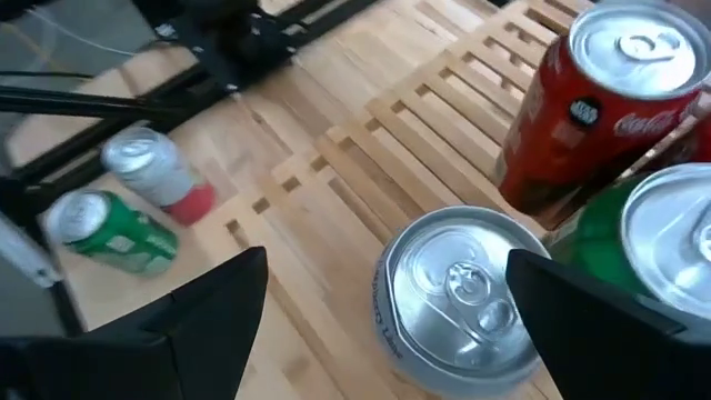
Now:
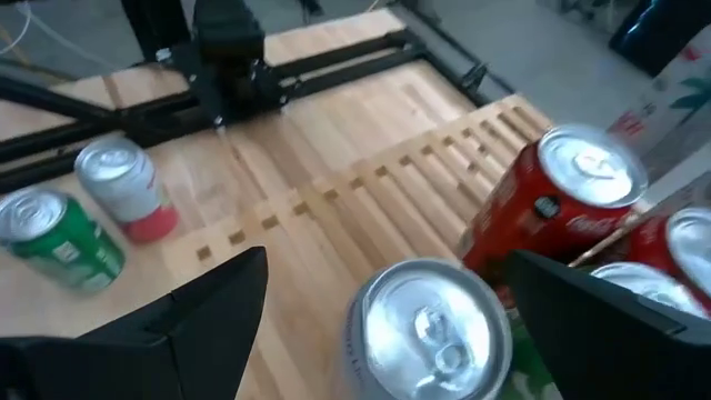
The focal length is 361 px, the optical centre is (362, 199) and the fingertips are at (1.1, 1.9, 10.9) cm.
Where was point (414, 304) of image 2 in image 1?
[446, 261]
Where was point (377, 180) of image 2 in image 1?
[394, 117]
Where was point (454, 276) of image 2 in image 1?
[489, 219]
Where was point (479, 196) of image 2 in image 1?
[511, 111]
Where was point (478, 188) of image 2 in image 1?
[510, 103]
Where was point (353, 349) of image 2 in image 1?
[382, 318]
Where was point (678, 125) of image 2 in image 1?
out of view
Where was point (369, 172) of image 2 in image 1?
[385, 110]
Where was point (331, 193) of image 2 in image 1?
[346, 142]
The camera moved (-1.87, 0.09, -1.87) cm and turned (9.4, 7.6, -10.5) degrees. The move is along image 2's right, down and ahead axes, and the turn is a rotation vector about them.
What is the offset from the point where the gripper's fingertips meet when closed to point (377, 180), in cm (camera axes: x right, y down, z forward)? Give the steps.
In image 1: (394, 117)
Lens distortion: small
With the camera's turn undone = (394, 117) rotated by (-9.4, -7.6, 10.5) degrees = (355, 180)
Shift in x = 355 - 377 = -22 px
Pixels from centre = 355 - 362 = -7 px
Depth = (focal length × move right - pixels from centre × move ahead) / shift = (361 × (-1.87) - (-7) × (-1.87)) / (-22) = (-675.07 - 13.09) / (-22) = -688.16 / (-22) = 31.3 cm
Right of the camera = (x - centre x) × depth / focal length = (377 - 362) × 31.3 / 361 = 1.3 cm
Down from the camera = (y - centre y) × depth / focal length = (180 - 199) × 31.3 / 361 = -1.6 cm
From the fingertips = (right, down, depth) - fingertips = (1.3, -1.6, 31.3) - (1.1, 1.9, 10.9) = (0.2, -3.5, 20.4) cm
Would the fingertips close on that exact spot? no
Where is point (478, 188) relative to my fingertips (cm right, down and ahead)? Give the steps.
In image 1: (510, 103)
Lens distortion: small
With the camera's turn undone = (510, 103) rotated by (-9.4, -7.6, 10.5) degrees = (463, 189)
Shift in x = 463 - 478 = -15 px
Pixels from centre = 463 - 362 = 101 px
Depth = (focal length × move right - pixels from centre × move ahead) / shift = (361 × (-1.87) - 101 × (-1.87)) / (-15) = (-675.07 - (-188.87)) / (-15) = -486.2 / (-15) = 32.4 cm
Right of the camera = (x - centre x) × depth / focal length = (478 - 362) × 32.4 / 361 = 10.4 cm
Down from the camera = (y - centre y) × depth / focal length = (188 - 199) × 32.4 / 361 = -1.0 cm
From the fingertips = (right, down, depth) - fingertips = (10.4, -1.0, 32.4) - (1.1, 1.9, 10.9) = (9.3, -2.9, 21.5) cm
Would the fingertips close on that exact spot? no
